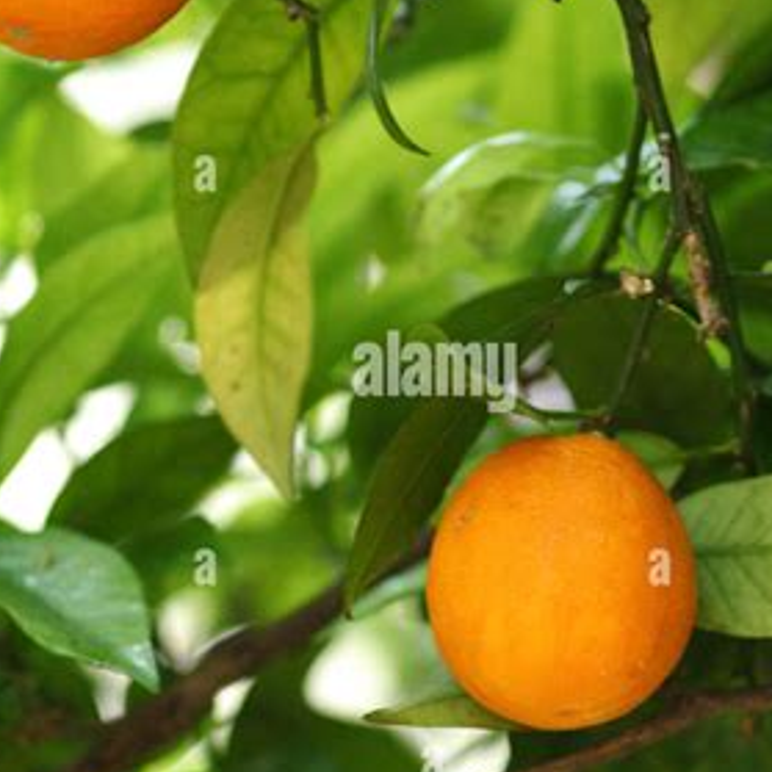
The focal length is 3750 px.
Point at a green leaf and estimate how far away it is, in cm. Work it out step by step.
Pixel: (261, 311)
Edge pixels: (272, 159), (280, 491)
Size in the image = √((280 - 272)² + (491 - 159)²) = 332 px
Actual size ≈ 8.1 cm
Depth = focal length · actual size / size in the image = 3750 · 8.1 / 332 = 91.5 cm
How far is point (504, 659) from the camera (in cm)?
80.4
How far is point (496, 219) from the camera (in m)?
0.971
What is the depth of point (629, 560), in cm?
80.0
